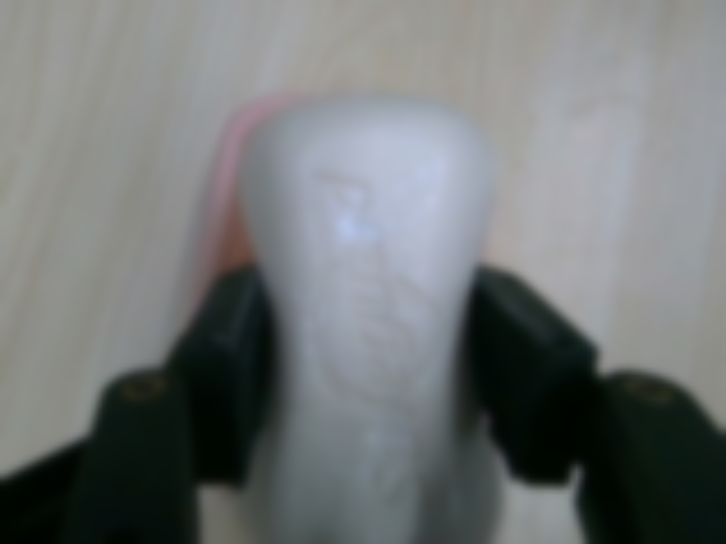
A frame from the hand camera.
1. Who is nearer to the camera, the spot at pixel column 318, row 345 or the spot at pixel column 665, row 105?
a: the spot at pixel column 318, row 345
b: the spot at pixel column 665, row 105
a
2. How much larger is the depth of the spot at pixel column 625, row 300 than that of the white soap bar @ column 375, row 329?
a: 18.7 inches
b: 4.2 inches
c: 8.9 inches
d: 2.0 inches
b
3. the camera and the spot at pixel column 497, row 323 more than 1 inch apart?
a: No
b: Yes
b
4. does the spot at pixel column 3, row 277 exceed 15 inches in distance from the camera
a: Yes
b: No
b
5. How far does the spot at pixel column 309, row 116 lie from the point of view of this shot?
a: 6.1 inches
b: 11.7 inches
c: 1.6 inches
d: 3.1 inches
d
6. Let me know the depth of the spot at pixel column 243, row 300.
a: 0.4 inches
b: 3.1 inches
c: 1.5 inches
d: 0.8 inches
b
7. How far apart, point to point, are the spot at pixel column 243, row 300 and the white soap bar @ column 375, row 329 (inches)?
0.9 inches
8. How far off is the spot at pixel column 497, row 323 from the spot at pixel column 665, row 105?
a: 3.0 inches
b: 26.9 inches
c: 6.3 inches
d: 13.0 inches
c
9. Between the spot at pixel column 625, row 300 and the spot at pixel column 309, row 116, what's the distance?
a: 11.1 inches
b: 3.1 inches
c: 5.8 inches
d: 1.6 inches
c
